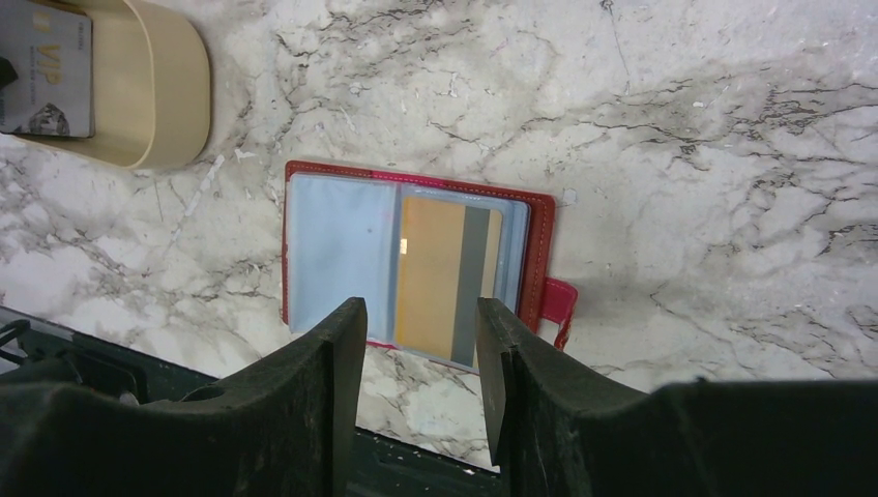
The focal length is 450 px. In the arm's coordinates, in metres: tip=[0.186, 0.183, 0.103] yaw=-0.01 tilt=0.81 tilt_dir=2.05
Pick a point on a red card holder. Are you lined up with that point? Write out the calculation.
Red card holder: pixel (547, 300)
Spot straight below the gripper: (499, 261)
Error right in the picture: about 0.021 m
Error up in the picture: about -0.021 m
Picture right, in the arm's axes = (cos(yaw), sin(yaw)) = (cos(-0.01), sin(-0.01)) = (1.000, -0.010)
Picture up, in the arm's axes = (-sin(yaw), cos(yaw)) = (0.010, 1.000)
Move = error right * picture right + error up * picture up = 0.021 * (1.000, -0.010) + (-0.021) * (0.010, 1.000) = (0.021, -0.021) m
Target = tip + move = (0.186, 0.183) + (0.021, -0.021) = (0.207, 0.162) m
Length of the move = sqrt(0.021^2 + (-0.021)^2) = 0.030 m
Lined up (within 0.02 m)? 0.030 >= 0.02, so no
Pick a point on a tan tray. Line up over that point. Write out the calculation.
Tan tray: pixel (163, 104)
Spot straight below the gripper: (499, 261)
Error right in the picture: about -0.196 m
Error up in the picture: about 0.083 m
Picture right, in the arm's axes = (cos(yaw), sin(yaw)) = (cos(-0.01), sin(-0.01)) = (1.000, -0.010)
Picture up, in the arm's axes = (-sin(yaw), cos(yaw)) = (0.010, 1.000)
Move = error right * picture right + error up * picture up = -0.196 * (1.000, -0.010) + 0.083 * (0.010, 1.000) = (-0.195, 0.085) m
Target = tip + move = (0.186, 0.183) + (-0.195, 0.085) = (-0.009, 0.268) m
Length of the move = sqrt((-0.195)^2 + 0.085^2) = 0.213 m
Already lined up (within 0.02 m)? 0.213 >= 0.02, so no
